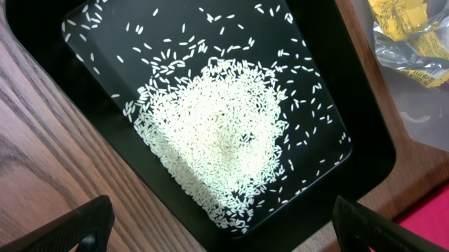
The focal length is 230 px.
Checking alignment with the black tray seen at (283, 231): does the arm go left or right?
=> right
How far past the fingertips, in the pointing direction, is the black tray seen at (283, 231) (cm)? Leave out the unit.
=> 8.2
